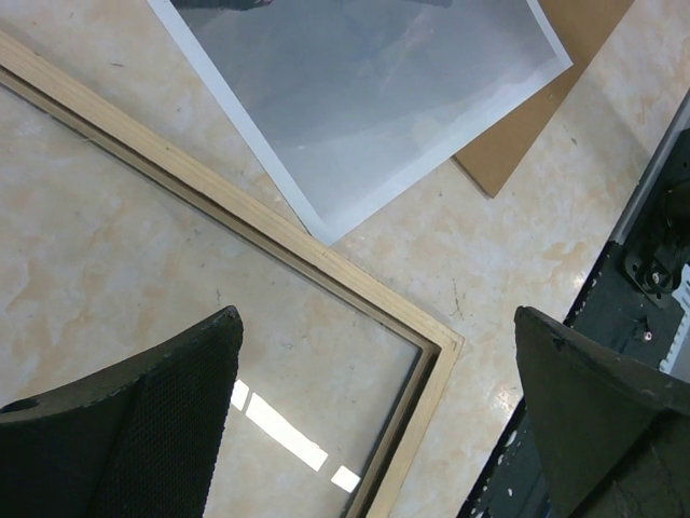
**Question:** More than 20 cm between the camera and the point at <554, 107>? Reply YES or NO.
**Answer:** YES

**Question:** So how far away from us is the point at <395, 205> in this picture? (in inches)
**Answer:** 13

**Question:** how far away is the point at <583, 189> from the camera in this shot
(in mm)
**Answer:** 405

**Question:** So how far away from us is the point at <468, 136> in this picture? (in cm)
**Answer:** 36

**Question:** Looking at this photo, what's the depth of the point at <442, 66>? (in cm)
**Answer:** 36

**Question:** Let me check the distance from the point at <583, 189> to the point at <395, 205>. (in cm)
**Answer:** 20

